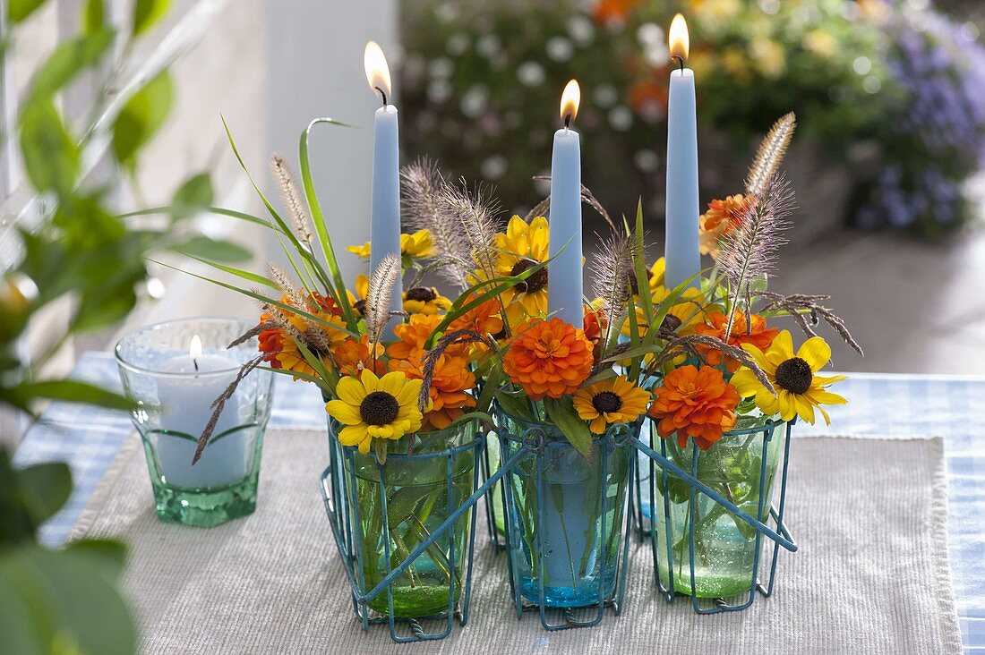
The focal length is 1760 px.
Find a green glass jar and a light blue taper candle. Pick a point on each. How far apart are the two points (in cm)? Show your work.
Green glass jar: pixel (413, 519), depth ≈ 95.4 cm
Light blue taper candle: pixel (384, 177), depth ≈ 97.0 cm
Gap across the image ≈ 18.7 cm
Depth gap = 97.0 − 95.4 = 1.6 cm
Distance = √(gap across the image² + depth gap²) = √(18.7² + 1.6²) = 18.8 cm
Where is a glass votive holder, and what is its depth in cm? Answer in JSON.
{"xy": [185, 411], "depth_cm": 107.4}
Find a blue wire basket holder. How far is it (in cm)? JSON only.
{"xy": [563, 520], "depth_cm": 96.2}
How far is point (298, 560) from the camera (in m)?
1.079
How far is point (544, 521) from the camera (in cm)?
96.1
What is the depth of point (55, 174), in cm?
58.0
